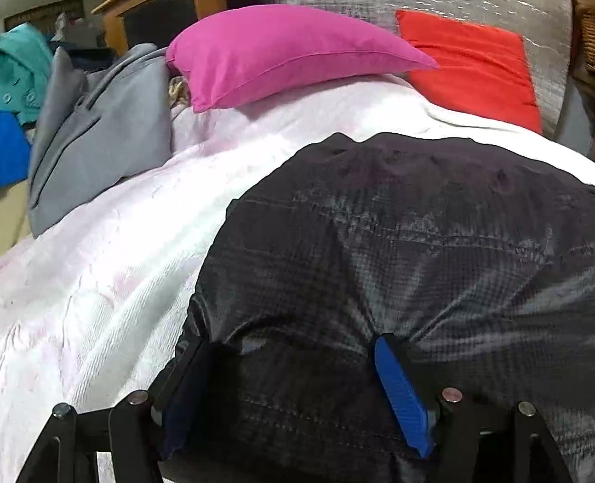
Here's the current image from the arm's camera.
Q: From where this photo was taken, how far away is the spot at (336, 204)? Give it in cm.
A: Approximately 14.9 cm.
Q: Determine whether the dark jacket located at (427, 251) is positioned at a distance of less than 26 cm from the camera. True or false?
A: true
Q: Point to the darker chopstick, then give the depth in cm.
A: I'd need a view that shows the darker chopstick, and this one doesn't.
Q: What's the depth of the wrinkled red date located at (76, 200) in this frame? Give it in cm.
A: I can't find the wrinkled red date in this picture.
